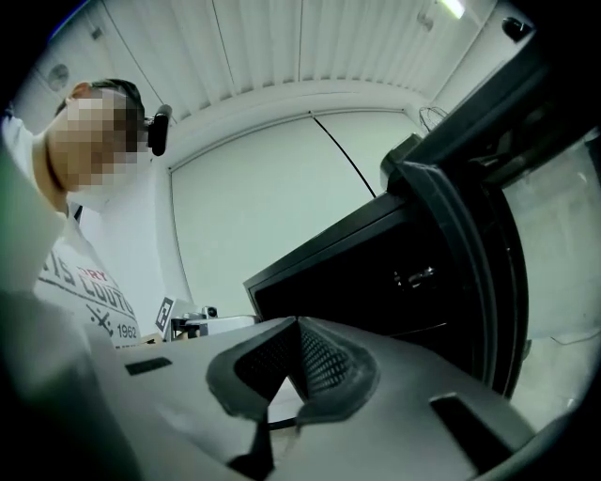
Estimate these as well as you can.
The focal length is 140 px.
Can you tell how far the spot at (367, 230) is from the camera?
129 millimetres
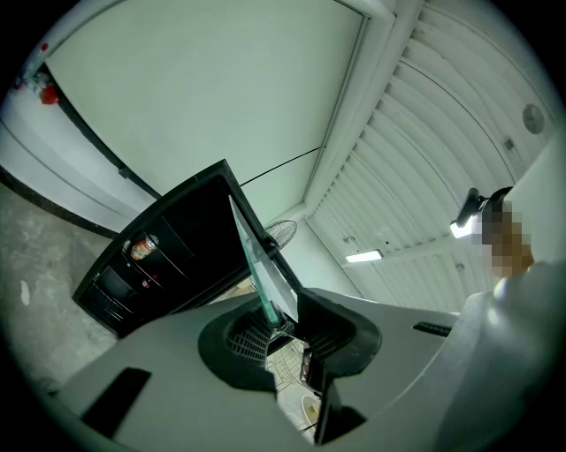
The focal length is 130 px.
Can you tell how far the spot at (355, 131) is from the camera?
1433 millimetres
